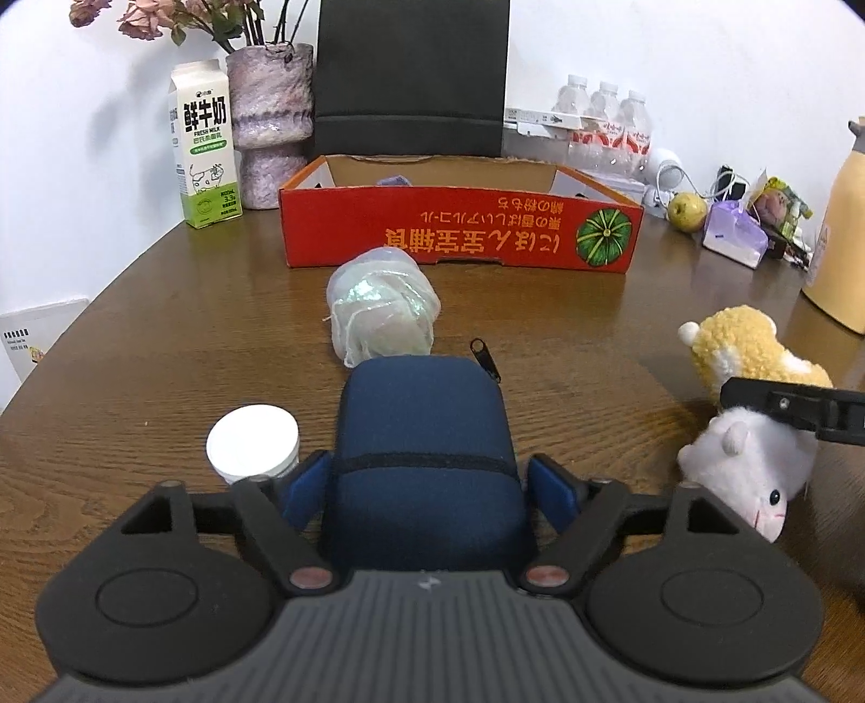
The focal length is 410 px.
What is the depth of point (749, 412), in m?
0.14
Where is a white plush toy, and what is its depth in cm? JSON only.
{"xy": [752, 475], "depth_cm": 11.7}
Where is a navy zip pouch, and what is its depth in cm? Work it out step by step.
Pixel: (427, 432)
Edge pixels: (331, 464), (516, 462)
Size in pixels = sqrt((516 - 331)^2 + (464 - 462)^2) = 185 px
Physical size: about 6.5 cm
Depth = focal length * physical size / size in pixels = 410 * 6.5 / 185 = 14.4 cm
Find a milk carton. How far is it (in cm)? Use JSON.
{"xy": [205, 146], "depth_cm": 40.9}
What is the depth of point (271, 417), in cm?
16.8
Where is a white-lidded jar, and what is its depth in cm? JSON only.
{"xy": [252, 449], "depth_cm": 15.3}
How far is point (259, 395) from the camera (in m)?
0.21
